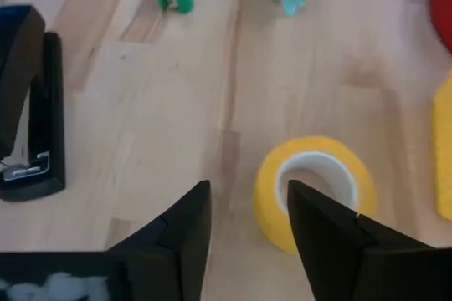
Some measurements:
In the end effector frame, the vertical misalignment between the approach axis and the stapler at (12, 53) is 2.1 inches up.
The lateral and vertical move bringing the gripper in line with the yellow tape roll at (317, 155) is 1.4 inches right and 0.0 inches up.
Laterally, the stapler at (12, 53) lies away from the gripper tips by 4.9 inches left.
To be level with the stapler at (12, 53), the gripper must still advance 2.1 inches.
